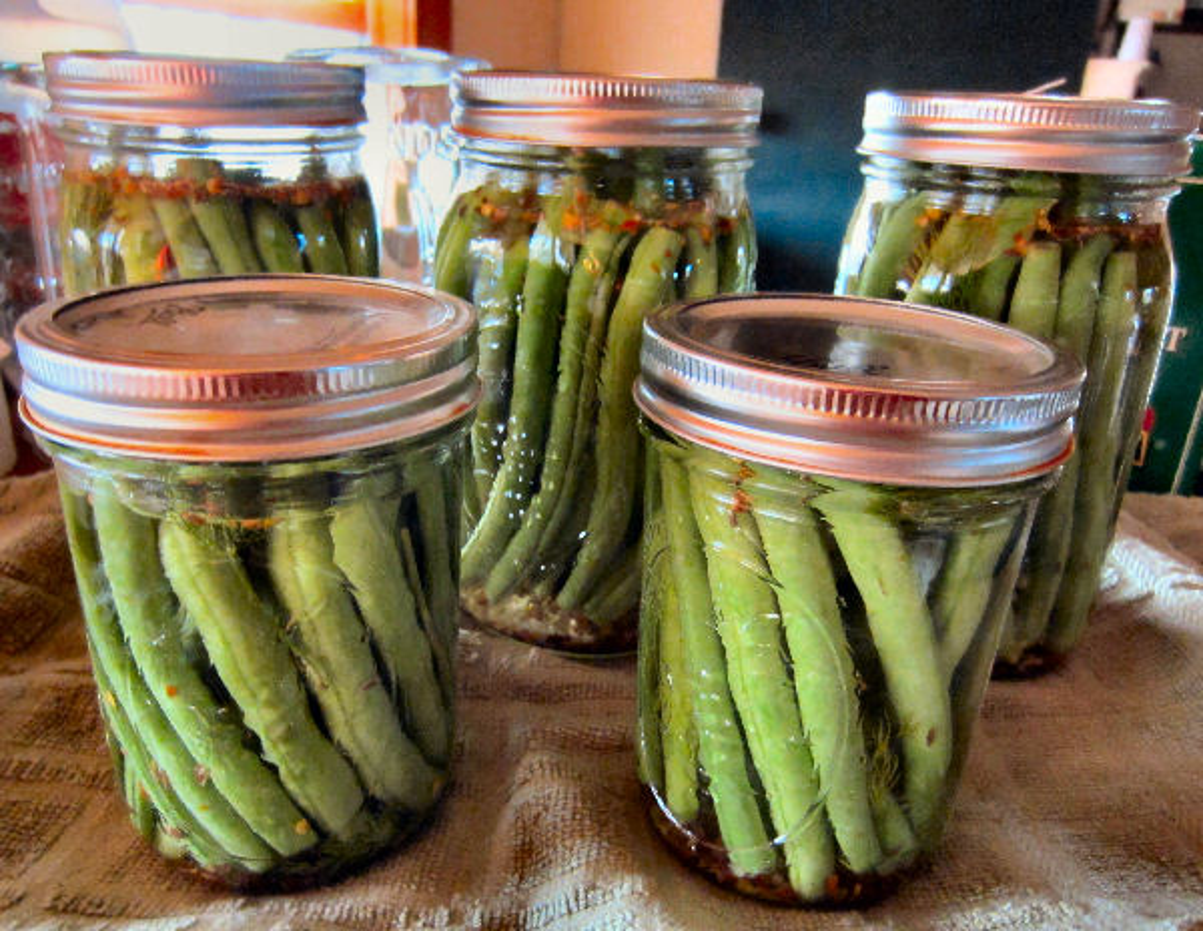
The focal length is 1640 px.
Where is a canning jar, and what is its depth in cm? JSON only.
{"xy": [265, 552], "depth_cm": 33.0}
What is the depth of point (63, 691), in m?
0.424
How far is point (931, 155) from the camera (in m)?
0.409
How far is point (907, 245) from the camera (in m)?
0.418
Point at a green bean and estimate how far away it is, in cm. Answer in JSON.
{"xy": [762, 683], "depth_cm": 34.3}
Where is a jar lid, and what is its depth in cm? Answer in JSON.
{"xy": [249, 368], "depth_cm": 31.6}
